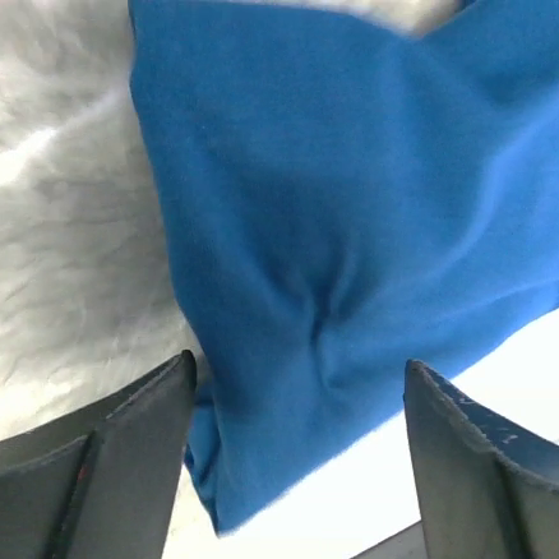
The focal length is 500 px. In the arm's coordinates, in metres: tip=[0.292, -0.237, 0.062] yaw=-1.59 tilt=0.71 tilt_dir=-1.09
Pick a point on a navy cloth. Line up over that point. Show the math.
Navy cloth: at (382, 198)
Spot straight below the gripper: (275, 347)
Gap right in the image: about 0.037 m
Gap up in the image: about 0.043 m
Image right, in the arm's axes = (cos(yaw), sin(yaw)) = (cos(-1.59), sin(-1.59)) = (-0.019, -1.000)
Image up, in the arm's axes = (-sin(yaw), cos(yaw)) = (1.000, -0.019)
Move = gap right * image right + gap up * image up = 0.037 * (-0.019, -1.000) + 0.043 * (1.000, -0.019) = (0.042, -0.038) m
New position = tip + move = (0.292, -0.237) + (0.042, -0.038) = (0.334, -0.275) m
Length of the move = sqrt(0.042^2 + (-0.038)^2) = 0.057 m
Lined up before the move (within 0.02 m)? 0.057 >= 0.02, so no
